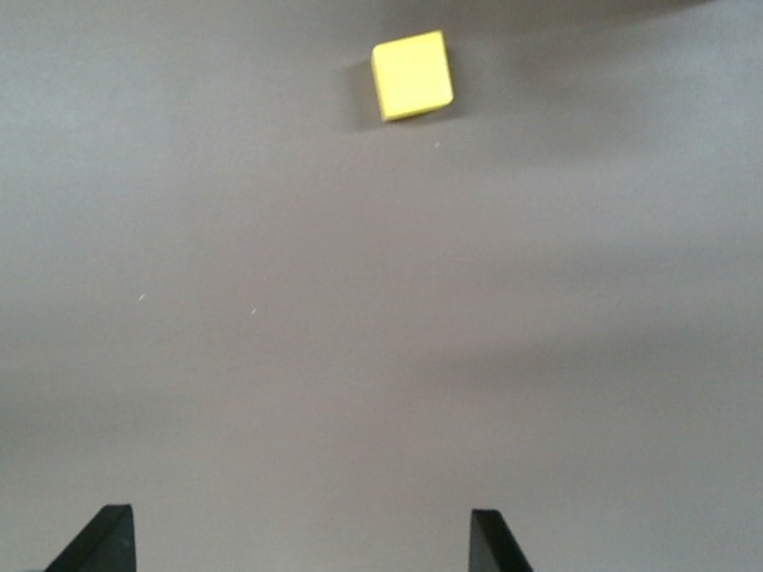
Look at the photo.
Q: Quick check: width of the yellow block in cm? Return JSON.
A: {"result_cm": 5.2}
